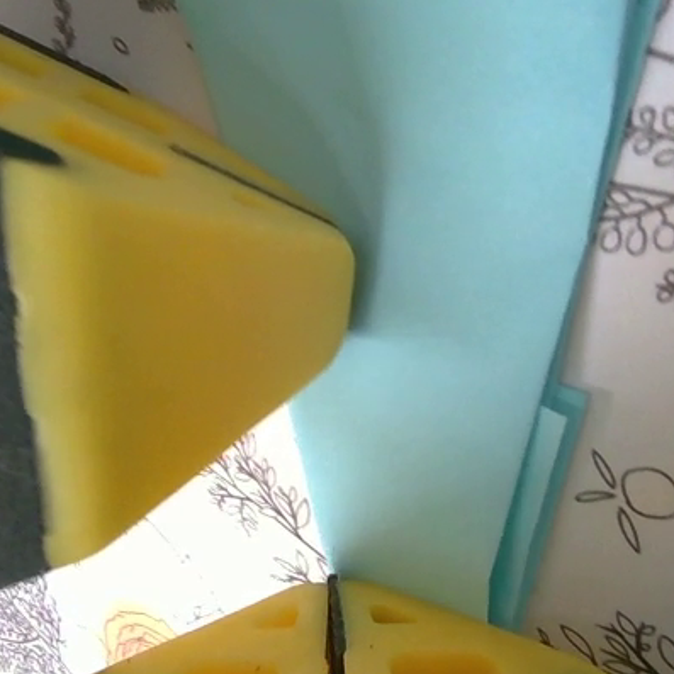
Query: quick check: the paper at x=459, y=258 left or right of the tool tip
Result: right
